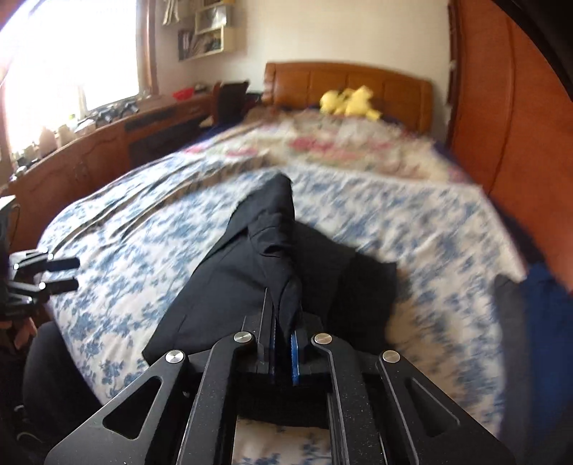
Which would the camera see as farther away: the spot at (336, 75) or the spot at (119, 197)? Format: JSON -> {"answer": "spot at (336, 75)"}
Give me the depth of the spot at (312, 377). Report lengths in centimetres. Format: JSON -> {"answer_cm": 6.6}
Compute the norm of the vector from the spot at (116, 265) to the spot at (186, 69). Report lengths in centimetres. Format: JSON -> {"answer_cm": 230.6}
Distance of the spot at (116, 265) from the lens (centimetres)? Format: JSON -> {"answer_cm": 36.7}
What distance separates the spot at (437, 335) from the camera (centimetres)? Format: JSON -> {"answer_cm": 24.4}
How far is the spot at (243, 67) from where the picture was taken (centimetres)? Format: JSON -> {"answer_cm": 165.8}
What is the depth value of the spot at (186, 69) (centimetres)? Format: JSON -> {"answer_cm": 164.8}
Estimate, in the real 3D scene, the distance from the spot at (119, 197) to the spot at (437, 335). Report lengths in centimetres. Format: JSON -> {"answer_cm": 92.7}
